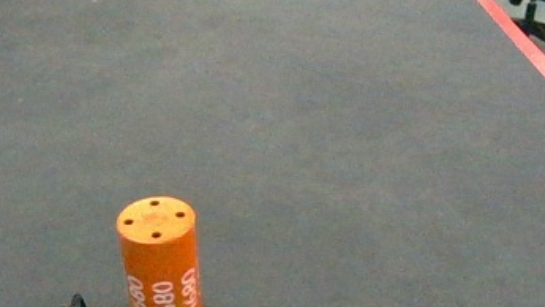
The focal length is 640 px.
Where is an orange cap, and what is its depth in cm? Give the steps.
Location: (161, 271)
Opposite edges: (125, 273), (198, 267)
Size in the image = sqrt((198 - 125)^2 + (273 - 267)^2) = 73 px
True size ≈ 4.2 cm
Distance from the camera = focal length * true size / size in the image = 640 * 4.2 / 73 = 36.8 cm
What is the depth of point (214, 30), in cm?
92.3
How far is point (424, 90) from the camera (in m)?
0.755
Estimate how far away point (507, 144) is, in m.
0.637
